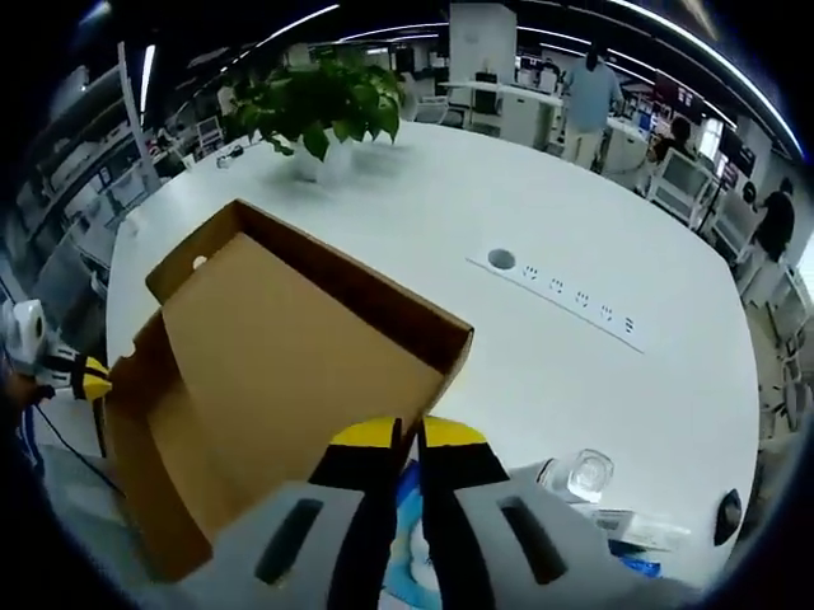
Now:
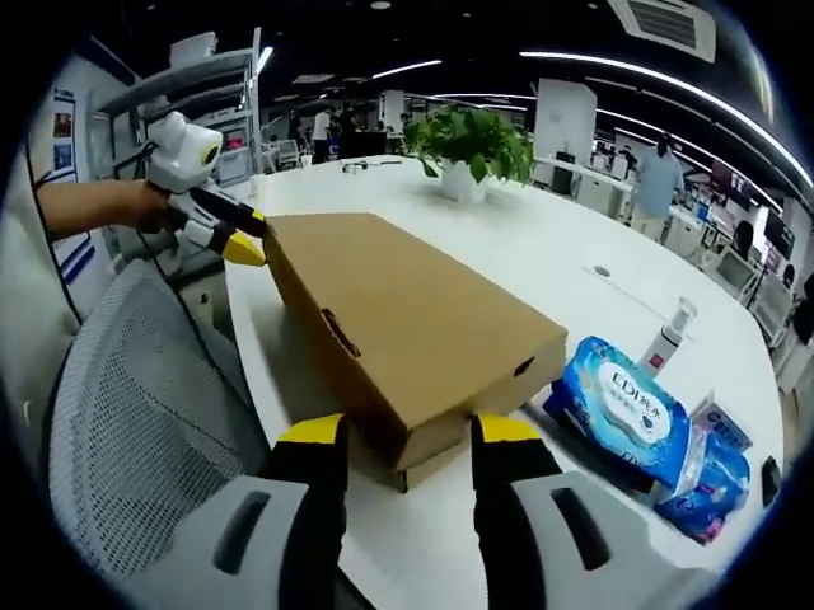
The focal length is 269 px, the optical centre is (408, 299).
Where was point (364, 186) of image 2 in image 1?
[226, 186]
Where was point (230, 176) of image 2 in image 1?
[132, 197]
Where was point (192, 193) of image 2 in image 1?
moved
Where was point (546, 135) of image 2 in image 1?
[462, 58]
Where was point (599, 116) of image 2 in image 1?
[521, 33]
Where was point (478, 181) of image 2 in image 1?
[321, 155]
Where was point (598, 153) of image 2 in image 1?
[522, 69]
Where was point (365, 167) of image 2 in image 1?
[239, 153]
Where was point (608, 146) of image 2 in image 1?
[533, 61]
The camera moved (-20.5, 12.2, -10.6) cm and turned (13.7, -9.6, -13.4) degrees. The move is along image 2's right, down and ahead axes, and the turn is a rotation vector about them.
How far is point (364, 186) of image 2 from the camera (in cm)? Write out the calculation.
In image 1: (226, 186)
Lens distortion: too large to triangulate
Depth by eye ~ 88.9 cm
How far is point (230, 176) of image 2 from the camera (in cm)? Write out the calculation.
In image 1: (132, 197)
Lens distortion: too large to triangulate
Depth by eye ~ 168.7 cm
